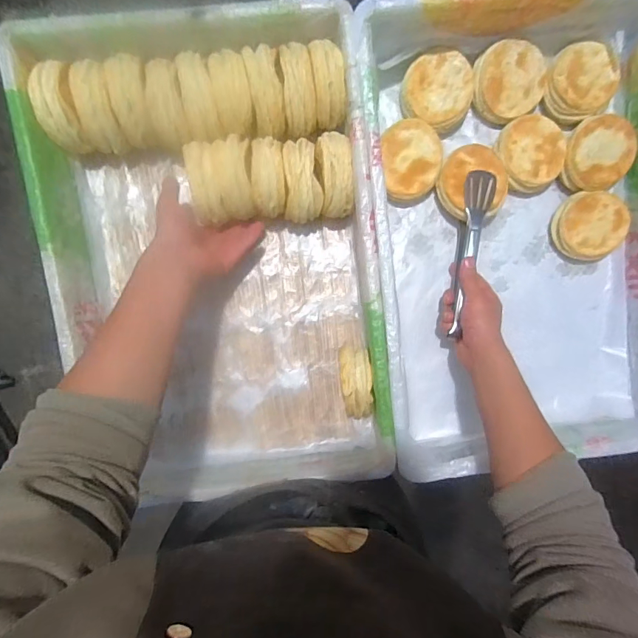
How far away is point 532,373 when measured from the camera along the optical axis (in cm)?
68.2

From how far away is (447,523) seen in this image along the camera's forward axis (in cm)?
66.6

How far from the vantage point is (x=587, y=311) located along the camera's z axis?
2.237 ft

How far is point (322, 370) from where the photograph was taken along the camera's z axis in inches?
26.73

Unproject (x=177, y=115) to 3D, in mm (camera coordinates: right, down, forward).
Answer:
(-171, -245, 597)

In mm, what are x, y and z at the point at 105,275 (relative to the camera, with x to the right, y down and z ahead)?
(-310, -56, 680)

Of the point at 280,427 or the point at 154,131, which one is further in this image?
the point at 280,427

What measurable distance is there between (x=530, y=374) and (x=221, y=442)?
0.51 m

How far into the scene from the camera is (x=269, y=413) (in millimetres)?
684

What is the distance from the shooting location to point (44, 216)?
0.58 metres

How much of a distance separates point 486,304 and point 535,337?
0.17 metres

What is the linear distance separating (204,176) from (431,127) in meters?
0.32

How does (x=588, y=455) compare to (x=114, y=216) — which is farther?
(x=114, y=216)

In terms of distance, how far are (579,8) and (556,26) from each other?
34 mm

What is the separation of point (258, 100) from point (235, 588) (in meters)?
0.54

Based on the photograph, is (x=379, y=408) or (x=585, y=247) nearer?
(x=379, y=408)

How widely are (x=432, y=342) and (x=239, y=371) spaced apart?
30.7 centimetres

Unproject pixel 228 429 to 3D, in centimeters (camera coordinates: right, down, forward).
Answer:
(-14.0, 18.1, 68.6)

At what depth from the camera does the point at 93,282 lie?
25.86 inches

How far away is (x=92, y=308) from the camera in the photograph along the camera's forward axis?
25.10 inches

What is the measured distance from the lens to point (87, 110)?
0.59 m
